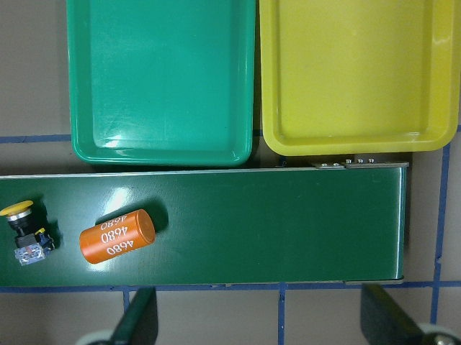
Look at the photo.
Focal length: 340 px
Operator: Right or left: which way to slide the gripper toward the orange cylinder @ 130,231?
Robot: Left.
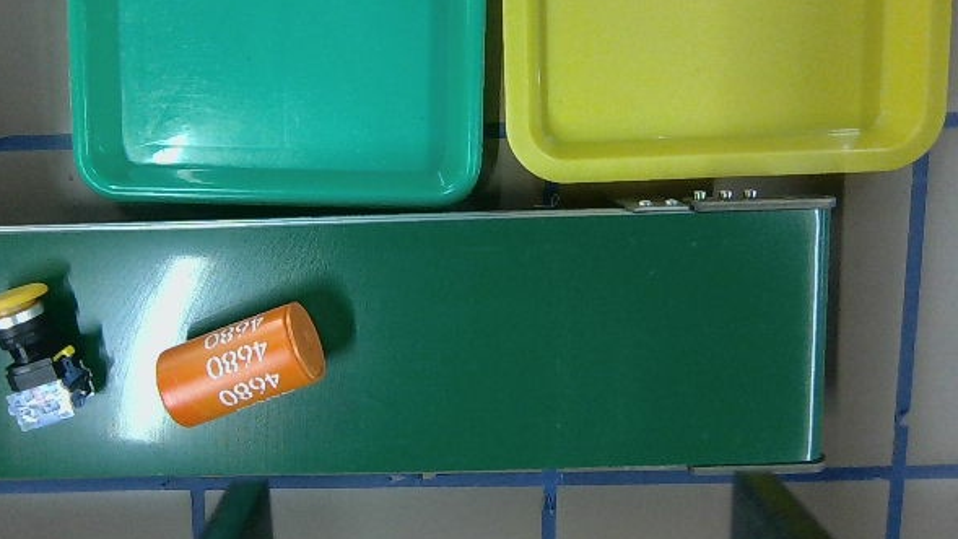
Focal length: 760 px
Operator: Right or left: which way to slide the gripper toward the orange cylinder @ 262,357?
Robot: Left.
